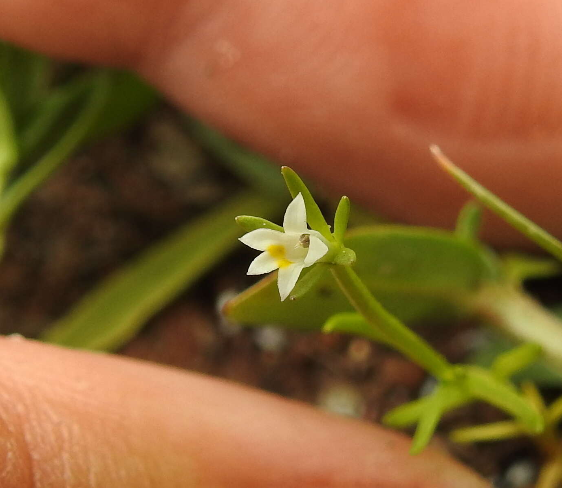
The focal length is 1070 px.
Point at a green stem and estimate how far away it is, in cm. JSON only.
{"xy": [390, 324], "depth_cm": 6.3}
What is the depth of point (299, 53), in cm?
7.9
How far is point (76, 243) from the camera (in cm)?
9.9
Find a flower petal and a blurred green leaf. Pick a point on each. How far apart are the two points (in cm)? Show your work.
Flower petal: pixel (262, 238), depth ≈ 5.5 cm
Blurred green leaf: pixel (386, 274), depth ≈ 7.6 cm
Gap across the image ≈ 0.9 cm
Depth gap = 7.6 - 5.5 = 2.1 cm
Distance = sqrt(gap across the image^2 + depth gap^2) = sqrt(0.9^2 + 2.1^2) = 2.3 cm
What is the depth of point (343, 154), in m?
0.084
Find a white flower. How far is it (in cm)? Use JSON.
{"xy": [286, 247], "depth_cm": 5.6}
